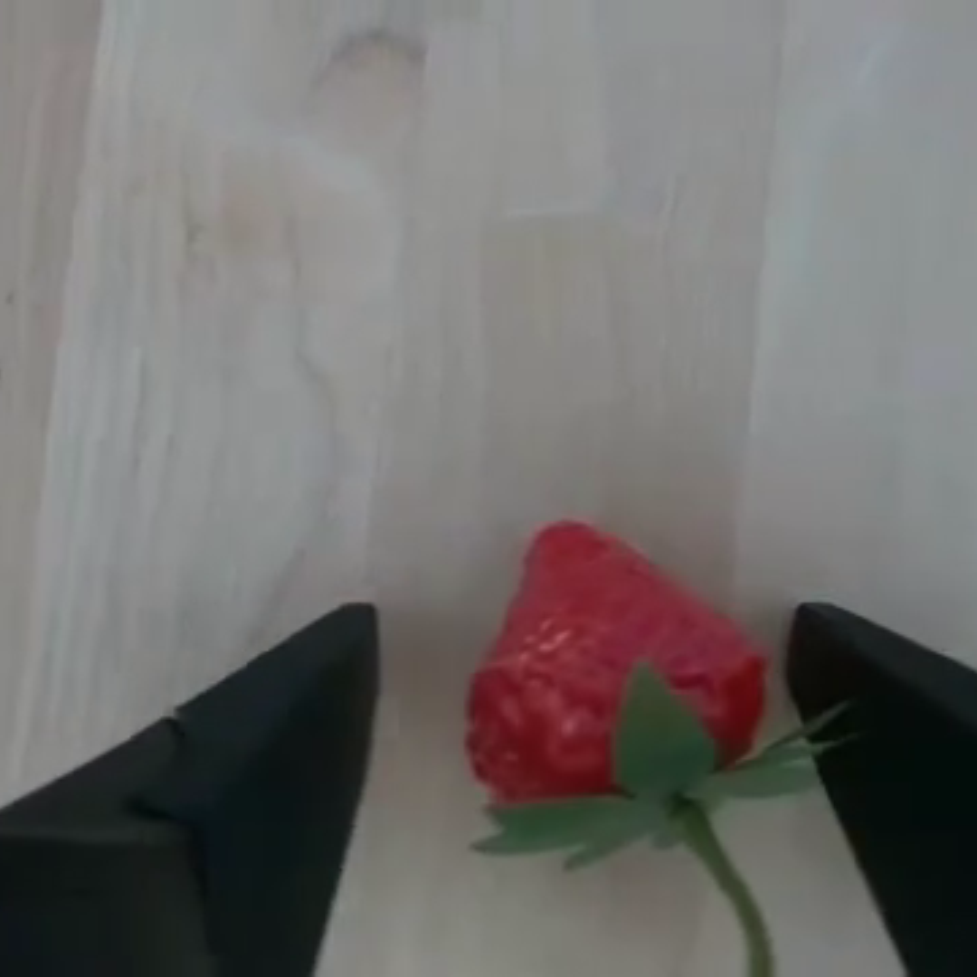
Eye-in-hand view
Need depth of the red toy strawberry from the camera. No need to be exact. 4 in
